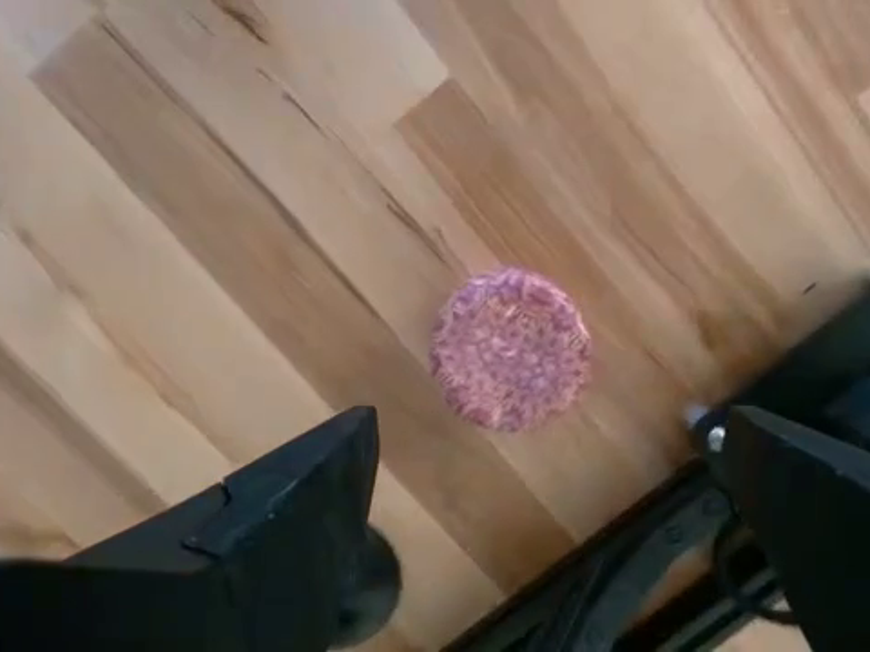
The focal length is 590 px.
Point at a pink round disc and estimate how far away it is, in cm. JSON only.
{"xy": [512, 350], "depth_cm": 22.9}
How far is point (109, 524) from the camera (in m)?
0.279
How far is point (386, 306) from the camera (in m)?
0.268
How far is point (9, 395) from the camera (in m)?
0.261
